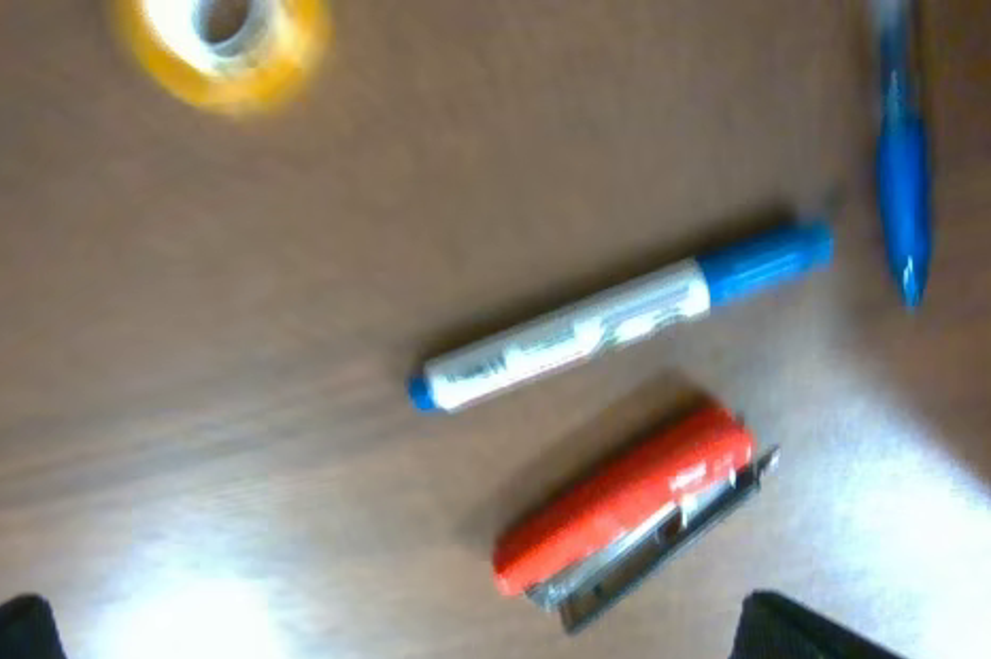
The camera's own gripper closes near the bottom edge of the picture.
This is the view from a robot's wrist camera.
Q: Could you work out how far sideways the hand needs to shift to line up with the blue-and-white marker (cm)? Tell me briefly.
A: 8.4 cm right.
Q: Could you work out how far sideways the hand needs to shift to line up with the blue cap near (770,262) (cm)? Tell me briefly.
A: 11.6 cm right.
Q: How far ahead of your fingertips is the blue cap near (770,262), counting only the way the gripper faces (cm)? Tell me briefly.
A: Around 14.0 cm forward.
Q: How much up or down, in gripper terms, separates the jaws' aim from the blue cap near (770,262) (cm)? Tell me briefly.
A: Around 1.2 cm up, I think.
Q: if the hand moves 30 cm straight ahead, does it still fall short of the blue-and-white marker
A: No.
